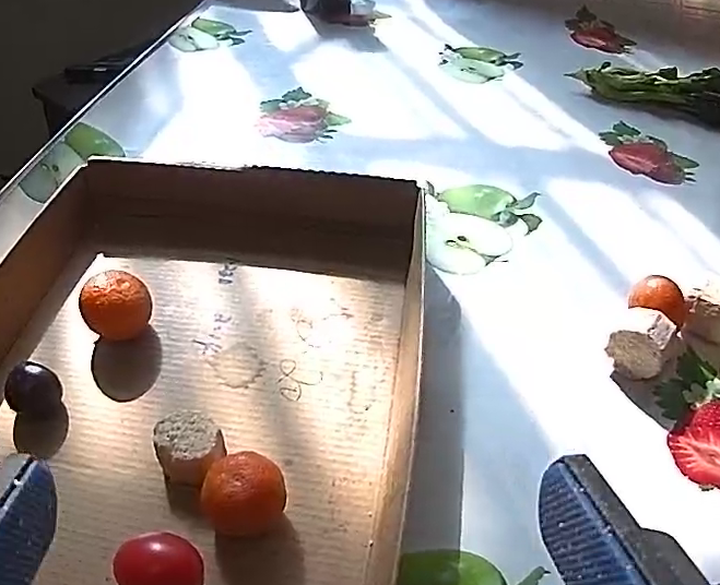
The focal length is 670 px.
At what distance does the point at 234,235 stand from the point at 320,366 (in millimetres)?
110

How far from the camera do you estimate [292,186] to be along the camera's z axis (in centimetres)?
37.1

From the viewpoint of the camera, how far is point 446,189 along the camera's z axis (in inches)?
16.77

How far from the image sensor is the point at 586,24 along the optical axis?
67.2cm

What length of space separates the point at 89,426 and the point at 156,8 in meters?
1.371

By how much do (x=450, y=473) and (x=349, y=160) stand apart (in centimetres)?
24.8

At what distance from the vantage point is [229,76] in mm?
559

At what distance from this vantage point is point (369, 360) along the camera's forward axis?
1.030 feet

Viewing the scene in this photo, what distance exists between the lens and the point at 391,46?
2.020ft

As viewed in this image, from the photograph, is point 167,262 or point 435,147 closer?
point 167,262

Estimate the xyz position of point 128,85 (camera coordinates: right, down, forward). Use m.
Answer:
(-0.184, -0.166, 0.498)

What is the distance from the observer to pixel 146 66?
1.729ft

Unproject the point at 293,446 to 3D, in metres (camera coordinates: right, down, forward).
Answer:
(-0.027, 0.064, 0.274)

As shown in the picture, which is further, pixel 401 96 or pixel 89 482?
pixel 401 96

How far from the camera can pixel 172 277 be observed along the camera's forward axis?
0.352m

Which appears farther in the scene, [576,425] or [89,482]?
[576,425]

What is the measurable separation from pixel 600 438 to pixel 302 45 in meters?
0.478

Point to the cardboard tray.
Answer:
[402,371]
